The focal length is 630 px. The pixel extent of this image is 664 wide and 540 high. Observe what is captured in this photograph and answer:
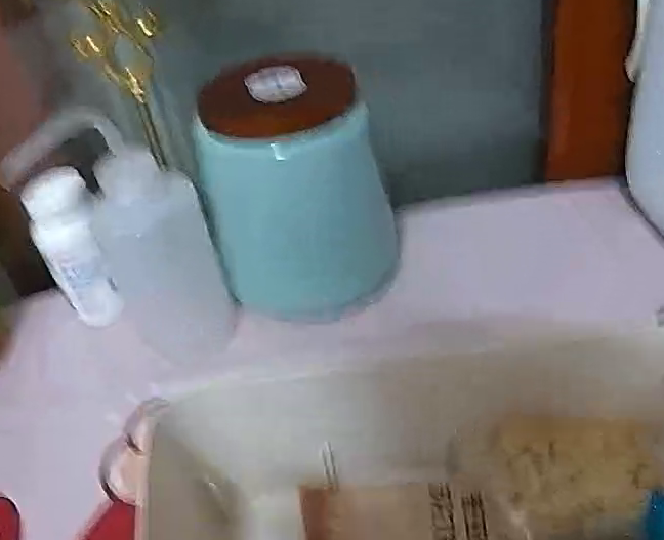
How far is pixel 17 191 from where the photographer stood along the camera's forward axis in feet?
1.401

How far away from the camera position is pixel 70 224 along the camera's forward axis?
36.1 cm

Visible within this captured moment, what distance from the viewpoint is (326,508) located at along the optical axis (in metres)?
0.282

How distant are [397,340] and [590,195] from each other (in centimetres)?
21.7

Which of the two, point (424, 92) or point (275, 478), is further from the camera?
point (424, 92)

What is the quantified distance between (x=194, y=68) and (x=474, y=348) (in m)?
0.271

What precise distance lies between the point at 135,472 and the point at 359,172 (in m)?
0.205

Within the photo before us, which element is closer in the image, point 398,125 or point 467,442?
point 467,442

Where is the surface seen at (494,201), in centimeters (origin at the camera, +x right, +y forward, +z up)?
(12.1, 46.7, 5.5)

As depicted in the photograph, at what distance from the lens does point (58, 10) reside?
13.92 inches

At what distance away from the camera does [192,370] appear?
37.4 centimetres

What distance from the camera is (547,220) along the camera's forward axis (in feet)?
1.466

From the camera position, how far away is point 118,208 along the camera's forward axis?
318 millimetres

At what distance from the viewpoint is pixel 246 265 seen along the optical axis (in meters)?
0.371

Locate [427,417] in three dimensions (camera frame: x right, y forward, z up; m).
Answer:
(0.043, 0.275, -0.064)

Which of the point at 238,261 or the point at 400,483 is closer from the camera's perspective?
the point at 400,483

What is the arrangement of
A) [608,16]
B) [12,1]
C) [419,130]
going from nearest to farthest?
[12,1] < [608,16] < [419,130]

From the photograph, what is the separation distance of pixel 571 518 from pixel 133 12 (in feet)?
1.217

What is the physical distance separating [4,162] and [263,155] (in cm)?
21.6

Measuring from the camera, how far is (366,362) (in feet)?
0.826

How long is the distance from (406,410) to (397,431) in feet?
0.046

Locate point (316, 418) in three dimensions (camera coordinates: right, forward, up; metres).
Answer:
(-0.007, 0.269, -0.064)

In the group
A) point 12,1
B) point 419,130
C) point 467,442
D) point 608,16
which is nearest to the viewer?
point 467,442
